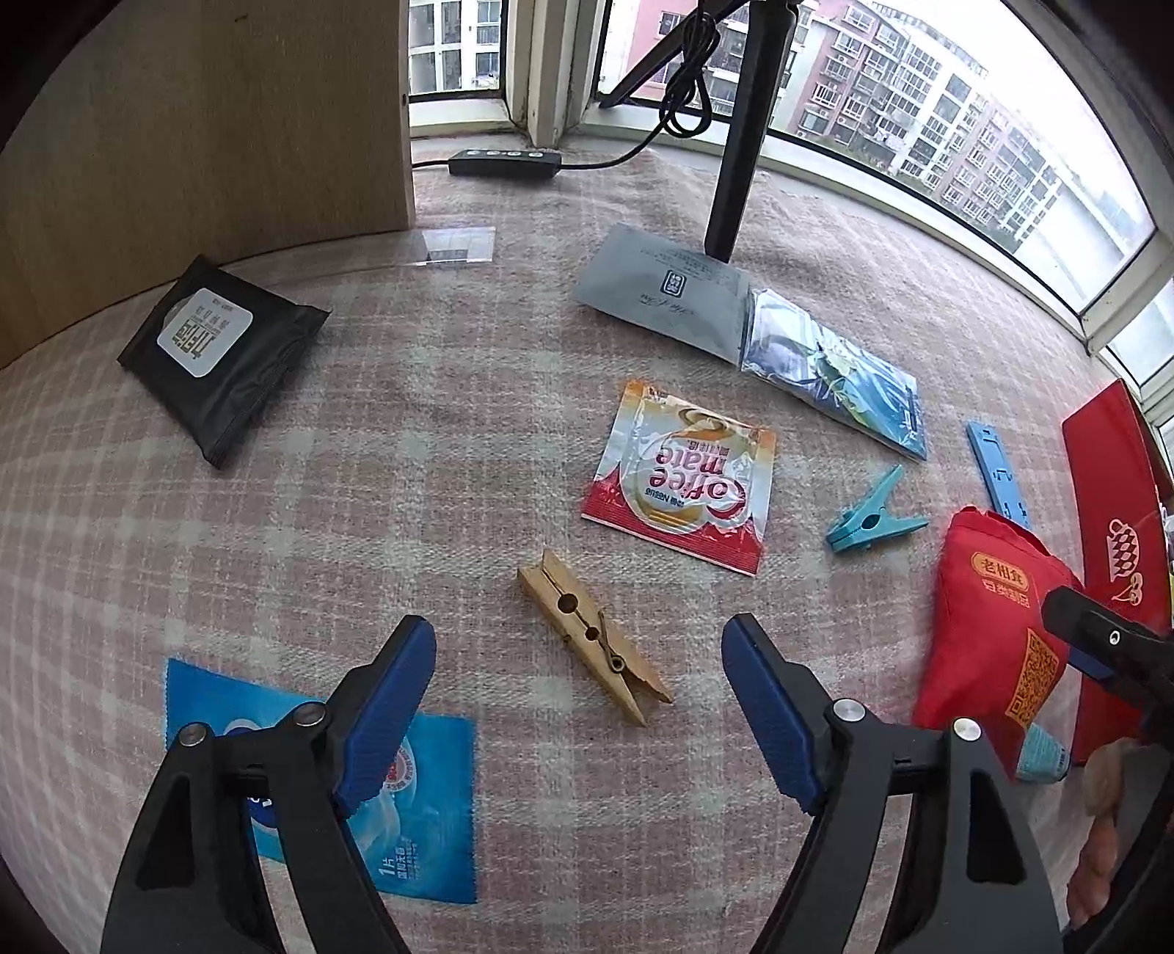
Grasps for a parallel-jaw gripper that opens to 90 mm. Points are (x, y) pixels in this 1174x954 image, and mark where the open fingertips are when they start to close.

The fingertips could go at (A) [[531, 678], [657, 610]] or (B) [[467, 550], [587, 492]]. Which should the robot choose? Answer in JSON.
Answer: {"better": "A", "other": "misses"}

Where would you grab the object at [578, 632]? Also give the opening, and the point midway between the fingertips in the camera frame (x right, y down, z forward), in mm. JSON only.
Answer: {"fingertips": [[544, 677], [638, 602]], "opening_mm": 37, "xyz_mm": [4, 42, 130]}

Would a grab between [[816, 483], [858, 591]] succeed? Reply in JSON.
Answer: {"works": true}

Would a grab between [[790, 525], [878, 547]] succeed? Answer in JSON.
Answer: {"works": false, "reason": "finger_hits_object"}

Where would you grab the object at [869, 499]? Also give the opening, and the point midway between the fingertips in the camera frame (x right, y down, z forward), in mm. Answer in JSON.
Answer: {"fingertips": [[847, 469], [894, 569]], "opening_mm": 47, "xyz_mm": [120, 8, 156]}

